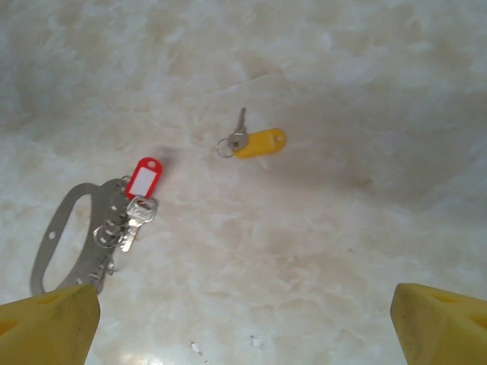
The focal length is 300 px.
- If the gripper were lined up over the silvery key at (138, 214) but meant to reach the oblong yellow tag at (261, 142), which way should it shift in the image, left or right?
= right
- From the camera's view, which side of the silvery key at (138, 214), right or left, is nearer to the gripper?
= right
